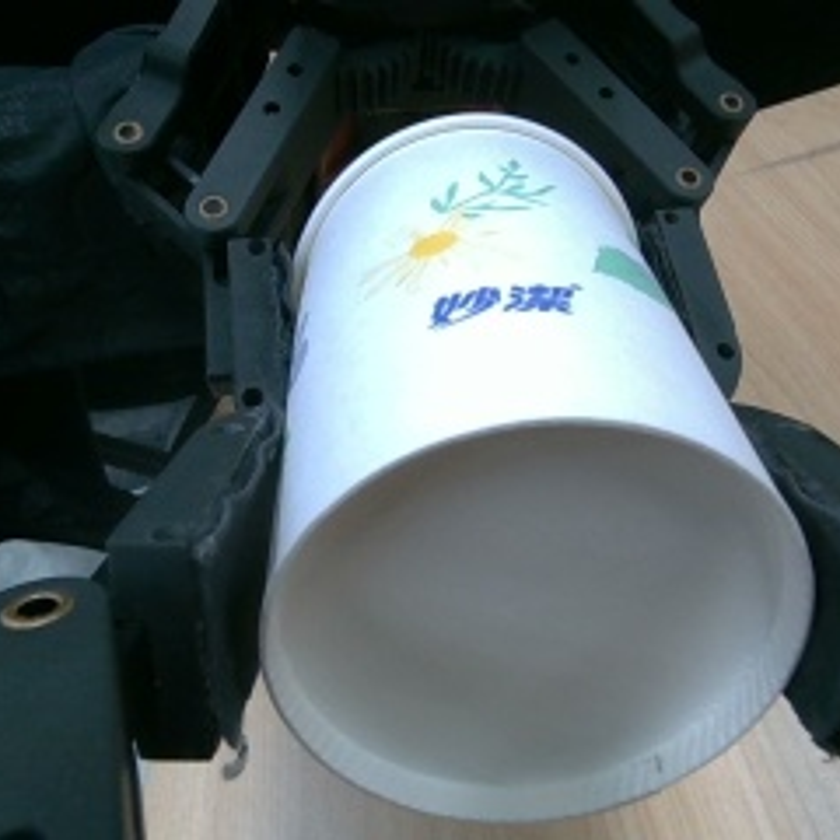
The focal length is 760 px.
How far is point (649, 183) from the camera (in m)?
0.141
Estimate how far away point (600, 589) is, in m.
0.072
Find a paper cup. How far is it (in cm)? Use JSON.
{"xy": [544, 586], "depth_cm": 7.2}
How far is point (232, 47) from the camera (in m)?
0.149
